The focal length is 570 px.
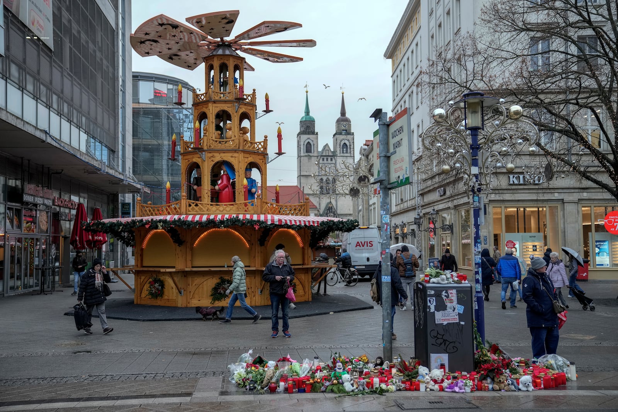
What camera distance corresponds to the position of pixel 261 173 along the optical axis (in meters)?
18.8

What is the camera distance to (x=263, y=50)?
1889 centimetres

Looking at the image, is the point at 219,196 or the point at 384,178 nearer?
the point at 384,178

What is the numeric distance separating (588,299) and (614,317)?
1488 mm

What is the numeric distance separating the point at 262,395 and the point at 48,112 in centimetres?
2023

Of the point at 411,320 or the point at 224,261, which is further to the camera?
the point at 224,261

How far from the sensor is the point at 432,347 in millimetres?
7836

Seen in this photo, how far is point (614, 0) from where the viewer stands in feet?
57.1

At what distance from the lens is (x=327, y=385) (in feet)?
24.6

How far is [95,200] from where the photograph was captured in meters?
34.7

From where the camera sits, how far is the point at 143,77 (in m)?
60.1

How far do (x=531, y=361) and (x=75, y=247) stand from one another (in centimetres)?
2042

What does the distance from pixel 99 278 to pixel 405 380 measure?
7.91 metres

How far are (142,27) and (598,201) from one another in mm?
23987

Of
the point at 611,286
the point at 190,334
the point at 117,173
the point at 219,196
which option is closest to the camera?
the point at 190,334

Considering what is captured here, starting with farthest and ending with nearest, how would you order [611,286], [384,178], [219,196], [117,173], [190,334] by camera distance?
[117,173], [611,286], [219,196], [190,334], [384,178]

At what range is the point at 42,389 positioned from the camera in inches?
299

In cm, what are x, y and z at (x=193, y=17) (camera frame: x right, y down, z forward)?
(-342, -558, 1705)

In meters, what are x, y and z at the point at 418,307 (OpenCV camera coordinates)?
(1.59, 1.46, 8.31)

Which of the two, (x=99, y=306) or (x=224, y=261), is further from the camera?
(x=224, y=261)

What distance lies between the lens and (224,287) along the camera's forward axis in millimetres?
16750

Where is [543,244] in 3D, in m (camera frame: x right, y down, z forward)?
(12.34, 2.03, 30.25)

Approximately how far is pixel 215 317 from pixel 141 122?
4480 cm
